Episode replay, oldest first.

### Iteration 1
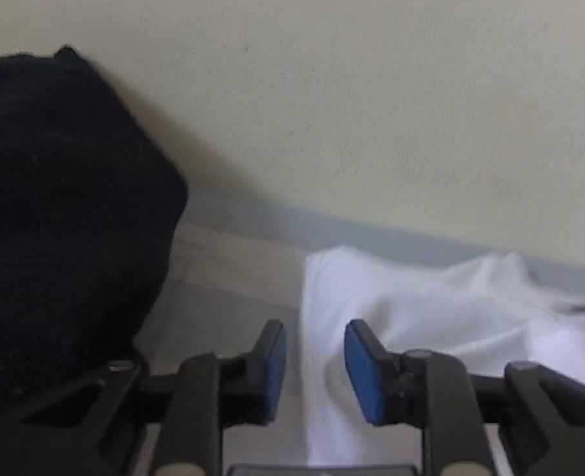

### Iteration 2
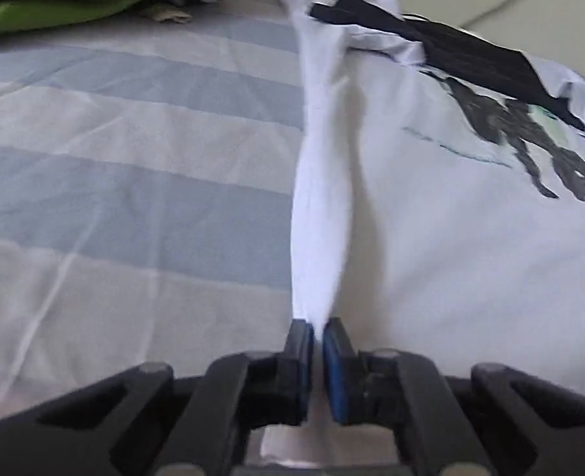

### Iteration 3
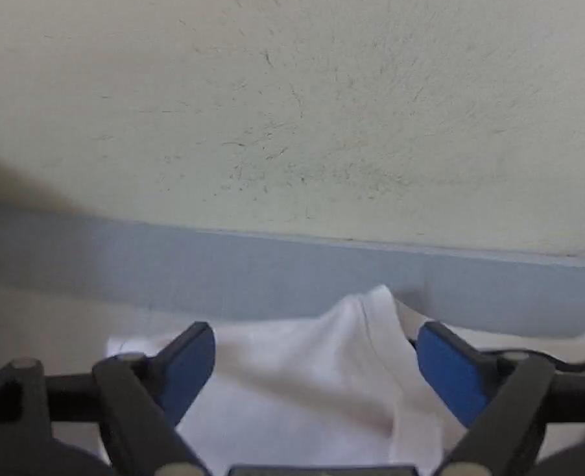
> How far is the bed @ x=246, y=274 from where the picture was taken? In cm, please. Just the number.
24.9
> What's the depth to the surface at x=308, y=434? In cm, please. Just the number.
19.2
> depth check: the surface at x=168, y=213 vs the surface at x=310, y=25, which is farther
surface at x=168, y=213
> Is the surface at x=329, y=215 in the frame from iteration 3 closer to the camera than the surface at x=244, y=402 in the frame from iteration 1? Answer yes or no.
No
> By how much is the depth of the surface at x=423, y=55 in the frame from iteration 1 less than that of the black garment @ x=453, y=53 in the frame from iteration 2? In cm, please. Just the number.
16.5
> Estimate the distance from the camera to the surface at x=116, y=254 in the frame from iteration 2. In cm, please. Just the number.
20.0
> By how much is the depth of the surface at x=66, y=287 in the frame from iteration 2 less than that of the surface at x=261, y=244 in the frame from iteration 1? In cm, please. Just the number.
11.2
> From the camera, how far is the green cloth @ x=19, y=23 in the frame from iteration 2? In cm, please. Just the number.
27.6
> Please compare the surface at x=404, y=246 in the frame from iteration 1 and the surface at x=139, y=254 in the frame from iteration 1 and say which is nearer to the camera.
surface at x=139, y=254 in the frame from iteration 1
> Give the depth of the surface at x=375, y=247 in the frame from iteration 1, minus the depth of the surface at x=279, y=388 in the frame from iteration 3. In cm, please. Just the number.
11.1
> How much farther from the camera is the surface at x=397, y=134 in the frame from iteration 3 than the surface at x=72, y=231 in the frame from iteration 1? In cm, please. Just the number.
6.3
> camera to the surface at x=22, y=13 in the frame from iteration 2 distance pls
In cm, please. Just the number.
27.3
